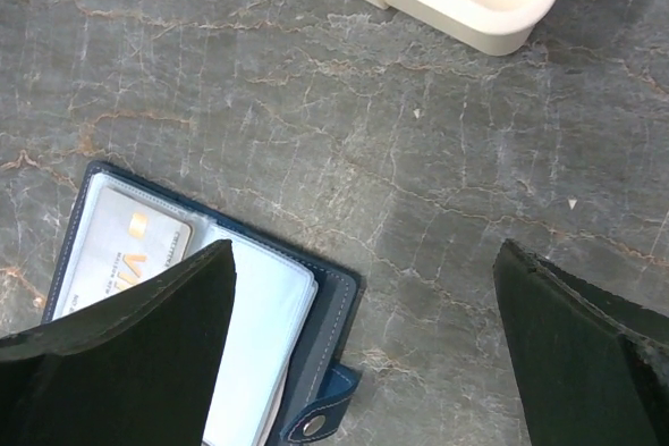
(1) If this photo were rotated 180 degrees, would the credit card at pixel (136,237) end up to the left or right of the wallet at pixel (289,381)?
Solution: right
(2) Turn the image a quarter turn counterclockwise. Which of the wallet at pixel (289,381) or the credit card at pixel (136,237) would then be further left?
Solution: the credit card
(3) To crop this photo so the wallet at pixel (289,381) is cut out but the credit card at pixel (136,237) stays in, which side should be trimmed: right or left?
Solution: right
